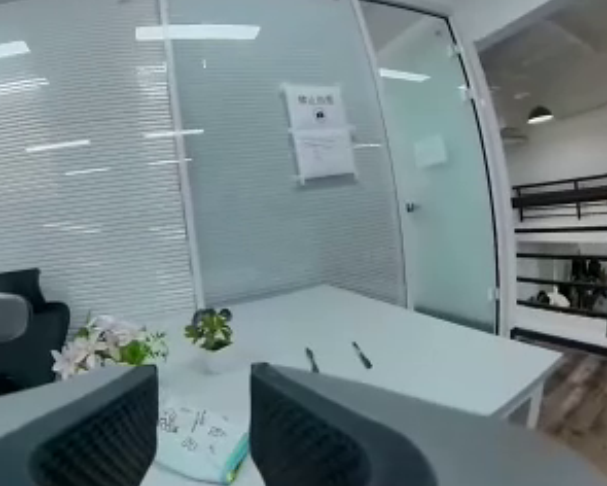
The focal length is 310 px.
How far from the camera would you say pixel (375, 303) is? 114.4cm
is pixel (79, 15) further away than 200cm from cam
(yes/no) No
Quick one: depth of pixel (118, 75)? 104.7cm
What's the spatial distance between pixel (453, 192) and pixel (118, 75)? 206.2cm
